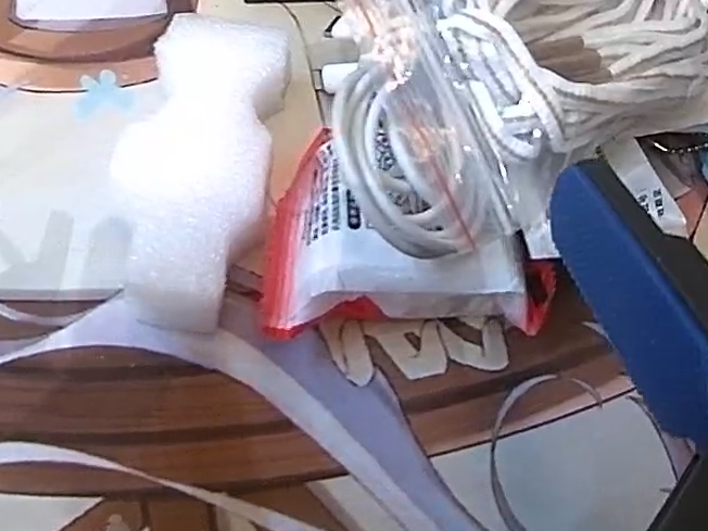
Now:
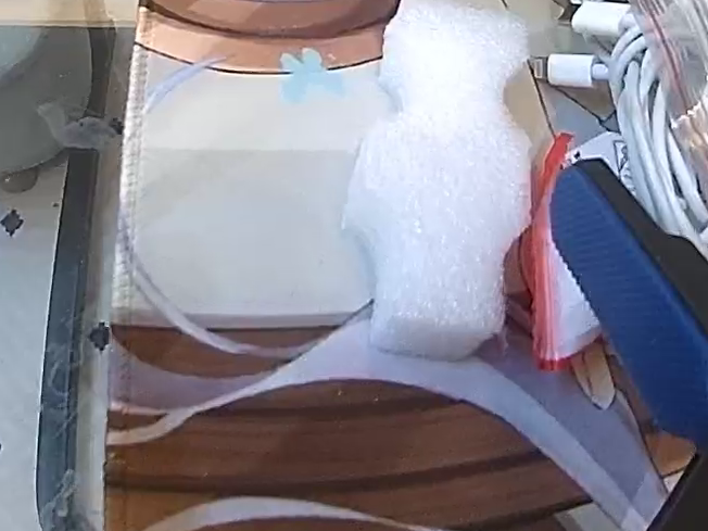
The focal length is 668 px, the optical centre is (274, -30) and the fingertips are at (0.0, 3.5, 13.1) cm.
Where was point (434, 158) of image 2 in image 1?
[177, 152]
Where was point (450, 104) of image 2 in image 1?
[198, 107]
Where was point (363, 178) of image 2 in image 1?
[111, 170]
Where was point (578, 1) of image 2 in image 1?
[341, 11]
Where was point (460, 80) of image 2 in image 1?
[212, 86]
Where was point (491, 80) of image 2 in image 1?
[241, 85]
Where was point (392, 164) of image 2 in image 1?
[139, 158]
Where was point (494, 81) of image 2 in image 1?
[244, 86]
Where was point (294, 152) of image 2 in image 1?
[79, 157]
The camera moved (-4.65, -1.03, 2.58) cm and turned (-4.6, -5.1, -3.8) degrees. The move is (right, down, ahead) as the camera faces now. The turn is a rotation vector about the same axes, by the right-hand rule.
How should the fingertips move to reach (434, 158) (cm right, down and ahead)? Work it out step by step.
Match in image 1: (177, 152)
Lens distortion: small
Without the rotation = (177, 152) rotated by (4.6, 5.1, 3.8) degrees = (229, 89)
Parallax in x = 229 − 434 = -205 px
Pixels from centre = 229 − 274 = -45 px
Depth = (focal length × move right − pixels from centre × move ahead) / parallax = (668 × (-4.65) − (-45) × 2.58) / (-205) = (-3106.2 − (-116.1)) / (-205) = -2990.1 / (-205) = 14.6 cm
Right of the camera ≈ 3.7 cm
Down from the camera ≈ 4.3 cm
From the fingertips = (right, down, depth) − fingertips = (3.7, 4.3, 14.6) − (0.0, 3.5, 13.1) = (3.7, 0.8, 1.5) cm
Is that point where the fingertips would close? maybe
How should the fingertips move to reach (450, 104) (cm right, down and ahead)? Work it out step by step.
Match in image 1: (198, 107)
Lens distortion: small
Without the rotation = (198, 107) rotated by (4.6, 5.1, 3.8) degrees = (251, 48)
Parallax in x = 251 − 450 = -199 px
Pixels from centre = 251 − 274 = -23 px
Depth = (focal length × move right − pixels from centre × move ahead) / parallax = (668 × (-4.65) − (-23) × 2.58) / (-199) = (-3106.2 − (-59.34)) / (-199) = -3046.86 / (-199) = 15.3 cm
Right of the camera ≈ 4.2 cm
Down from the camera ≈ 3.2 cm
From the fingertips = (right, down, depth) − fingertips = (4.2, 3.2, 15.3) − (0.0, 3.5, 13.1) = (4.2, -0.3, 2.2) cm
Is that point where the fingertips would close? no
